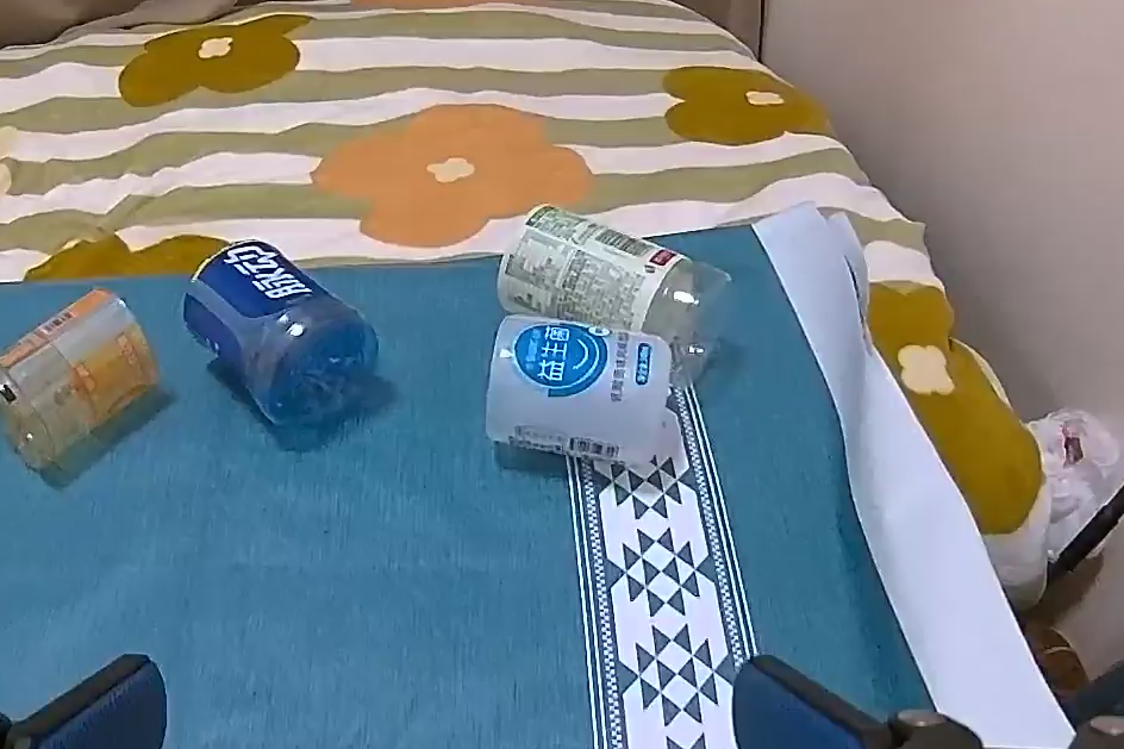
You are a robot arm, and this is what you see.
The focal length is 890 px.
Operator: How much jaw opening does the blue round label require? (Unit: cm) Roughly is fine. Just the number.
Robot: 4
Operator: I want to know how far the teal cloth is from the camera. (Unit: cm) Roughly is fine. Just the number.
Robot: 35
